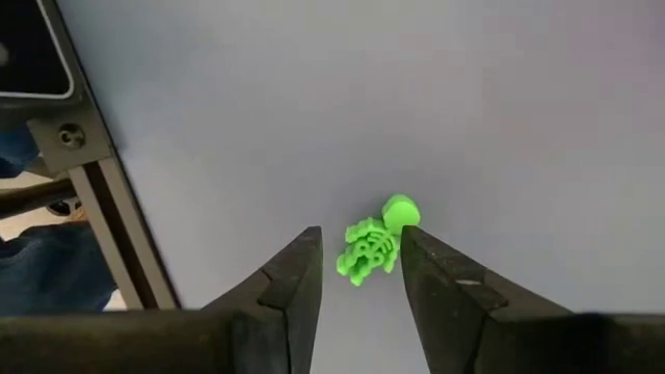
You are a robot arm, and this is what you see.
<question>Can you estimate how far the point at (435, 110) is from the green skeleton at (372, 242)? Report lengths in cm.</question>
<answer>5.0</answer>
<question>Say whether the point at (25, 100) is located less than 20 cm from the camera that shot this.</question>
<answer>yes</answer>
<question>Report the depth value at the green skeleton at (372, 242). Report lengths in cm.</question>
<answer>11.8</answer>
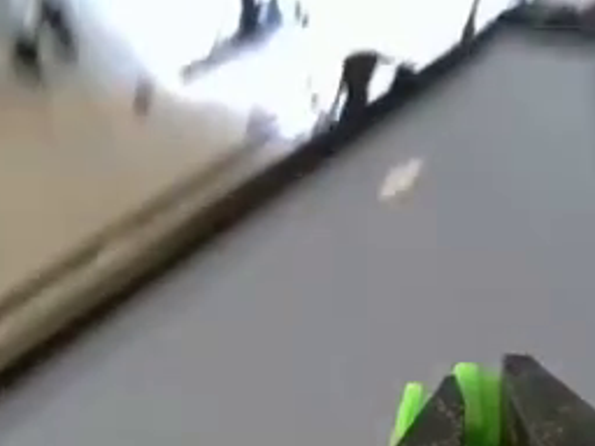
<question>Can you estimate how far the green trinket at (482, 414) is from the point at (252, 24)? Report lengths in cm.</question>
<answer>340.2</answer>
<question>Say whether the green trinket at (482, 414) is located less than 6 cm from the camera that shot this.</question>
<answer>no</answer>
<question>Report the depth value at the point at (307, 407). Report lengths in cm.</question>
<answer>37.5</answer>
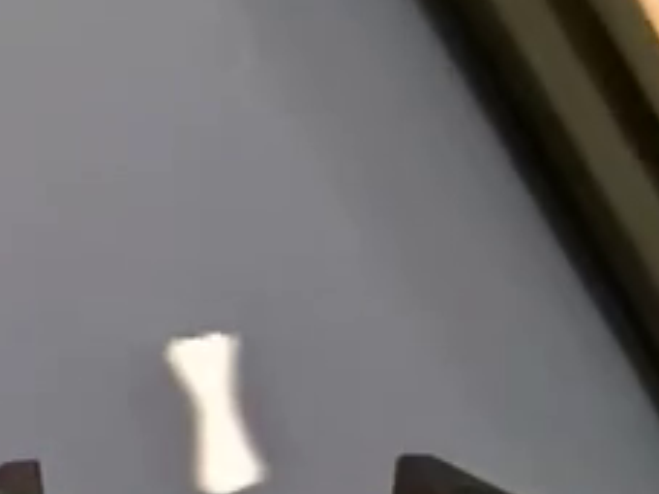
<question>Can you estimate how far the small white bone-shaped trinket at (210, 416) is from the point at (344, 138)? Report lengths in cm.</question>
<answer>5.0</answer>
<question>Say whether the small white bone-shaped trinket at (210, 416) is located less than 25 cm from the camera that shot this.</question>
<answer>yes</answer>
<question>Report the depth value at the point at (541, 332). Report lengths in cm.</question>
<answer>16.7</answer>
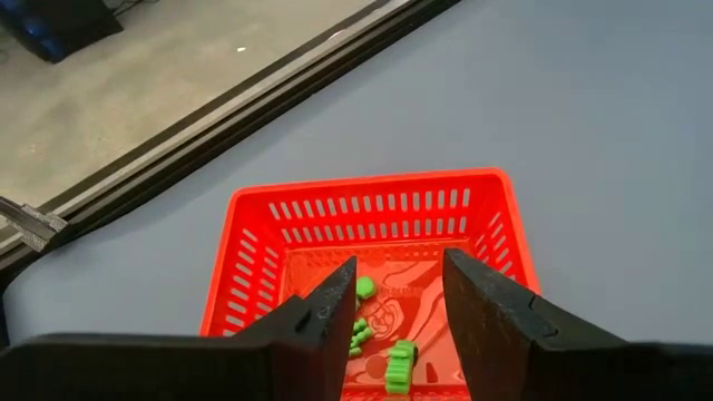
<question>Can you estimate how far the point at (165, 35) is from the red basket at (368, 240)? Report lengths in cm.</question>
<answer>195.4</answer>
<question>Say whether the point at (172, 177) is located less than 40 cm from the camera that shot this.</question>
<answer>yes</answer>
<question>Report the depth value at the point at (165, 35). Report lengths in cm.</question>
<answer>173.1</answer>
